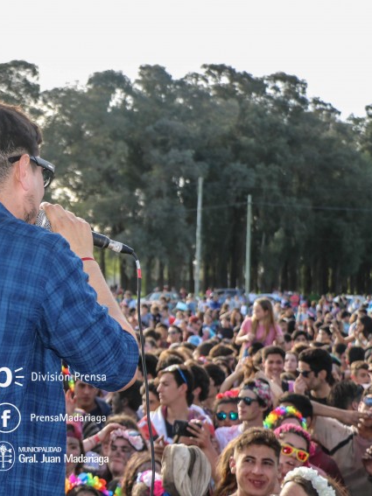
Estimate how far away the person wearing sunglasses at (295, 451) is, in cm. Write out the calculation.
Edge pixels: (283, 424), (291, 470)
True size ≈ 28.1 cm
Size in pixels = √((291 − 283)² + (470 − 424)²) = 47 px
Focal length ≈ 910 px
Depth = focal length × true size / size in pixels = 910 × 28.1 / 47 = 544.1 cm
